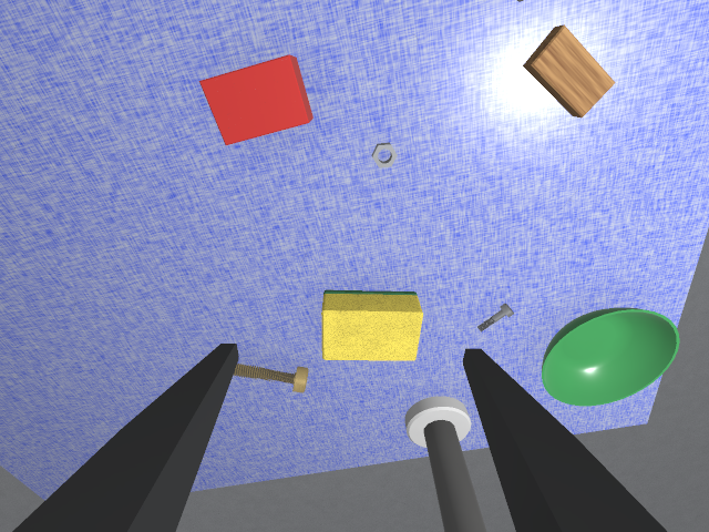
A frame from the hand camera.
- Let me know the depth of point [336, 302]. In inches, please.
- 14.0 in.
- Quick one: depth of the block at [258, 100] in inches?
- 9.7 in.
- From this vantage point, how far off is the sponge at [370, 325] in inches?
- 13.8 in.
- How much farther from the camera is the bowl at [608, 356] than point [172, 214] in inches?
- 3.8 in.
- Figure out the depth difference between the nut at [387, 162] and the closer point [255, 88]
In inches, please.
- 2.3 in.
